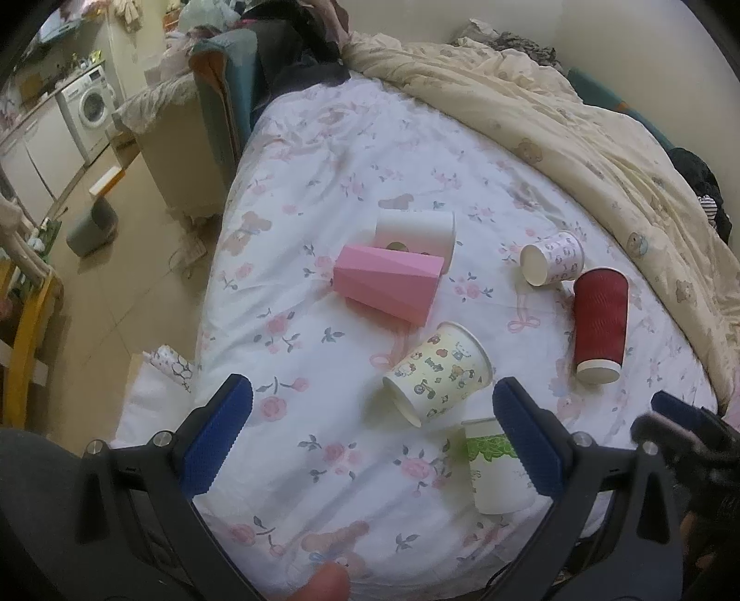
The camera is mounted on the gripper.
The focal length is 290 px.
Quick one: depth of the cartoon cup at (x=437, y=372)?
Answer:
202 mm
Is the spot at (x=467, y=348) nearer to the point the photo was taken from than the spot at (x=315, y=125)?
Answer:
Yes
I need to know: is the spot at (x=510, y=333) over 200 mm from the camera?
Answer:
Yes
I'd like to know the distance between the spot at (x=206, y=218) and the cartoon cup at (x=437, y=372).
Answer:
1064 mm
